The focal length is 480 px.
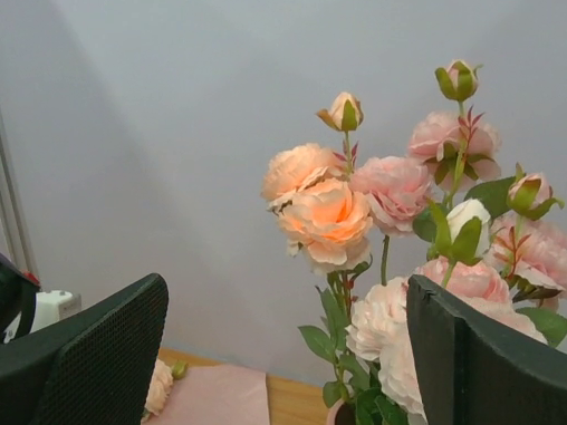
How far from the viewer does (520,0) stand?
1.719 ft

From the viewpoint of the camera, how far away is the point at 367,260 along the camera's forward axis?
0.383 meters

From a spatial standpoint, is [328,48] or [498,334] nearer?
[498,334]

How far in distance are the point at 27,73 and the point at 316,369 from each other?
0.714 meters

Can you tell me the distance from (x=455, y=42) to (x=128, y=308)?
1.827 feet

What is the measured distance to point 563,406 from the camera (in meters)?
0.058

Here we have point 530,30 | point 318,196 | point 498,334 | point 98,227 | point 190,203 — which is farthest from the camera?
point 98,227

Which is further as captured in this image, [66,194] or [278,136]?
[66,194]

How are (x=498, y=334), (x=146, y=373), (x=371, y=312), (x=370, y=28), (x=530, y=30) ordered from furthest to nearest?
1. (x=370, y=28)
2. (x=530, y=30)
3. (x=371, y=312)
4. (x=146, y=373)
5. (x=498, y=334)

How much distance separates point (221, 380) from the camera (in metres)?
0.823

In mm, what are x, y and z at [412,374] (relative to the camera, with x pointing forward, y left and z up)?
(222, -61, -76)

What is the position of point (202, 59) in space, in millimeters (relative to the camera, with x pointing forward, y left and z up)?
(712, 117, 224)

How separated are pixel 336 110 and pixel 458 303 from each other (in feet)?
0.927

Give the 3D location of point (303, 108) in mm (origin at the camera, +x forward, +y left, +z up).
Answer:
(671, -28, 144)

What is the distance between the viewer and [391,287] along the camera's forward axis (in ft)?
0.968

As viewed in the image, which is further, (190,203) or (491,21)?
(190,203)

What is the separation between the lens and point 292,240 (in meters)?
0.363

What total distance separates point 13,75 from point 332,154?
0.725 meters

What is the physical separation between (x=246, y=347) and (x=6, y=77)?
0.645 metres

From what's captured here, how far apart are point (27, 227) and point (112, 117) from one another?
34.2 cm

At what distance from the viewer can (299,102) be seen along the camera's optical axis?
0.670 m

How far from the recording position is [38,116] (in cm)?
87.7

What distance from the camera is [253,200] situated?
74.8cm
